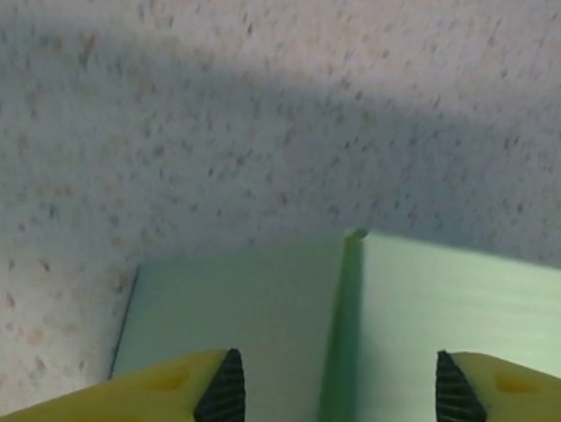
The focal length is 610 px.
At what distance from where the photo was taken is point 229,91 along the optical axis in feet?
0.702

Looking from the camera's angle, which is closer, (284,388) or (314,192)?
(284,388)

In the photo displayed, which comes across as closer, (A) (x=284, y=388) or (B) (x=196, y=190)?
(A) (x=284, y=388)

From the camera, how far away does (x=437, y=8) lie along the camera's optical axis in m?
0.276

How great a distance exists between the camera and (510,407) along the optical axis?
0.232ft

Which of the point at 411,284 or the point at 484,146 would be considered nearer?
the point at 411,284

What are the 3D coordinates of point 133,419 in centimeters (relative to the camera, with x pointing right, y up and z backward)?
(-1.7, -2.4, -7.3)

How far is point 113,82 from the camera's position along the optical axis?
0.194 metres

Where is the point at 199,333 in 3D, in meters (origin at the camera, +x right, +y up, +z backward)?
(-0.019, -0.028, -0.148)

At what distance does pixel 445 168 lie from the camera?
10.38 inches

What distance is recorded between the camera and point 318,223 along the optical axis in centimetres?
22.6

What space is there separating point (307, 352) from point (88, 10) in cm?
13.6

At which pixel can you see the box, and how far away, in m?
[521,316], 0.129 m

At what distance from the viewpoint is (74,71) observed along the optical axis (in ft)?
0.616

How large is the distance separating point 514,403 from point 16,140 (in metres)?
0.153

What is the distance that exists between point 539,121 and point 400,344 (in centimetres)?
23.4

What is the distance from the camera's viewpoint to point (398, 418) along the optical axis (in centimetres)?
10.8

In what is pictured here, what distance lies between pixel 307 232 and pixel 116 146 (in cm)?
7.3
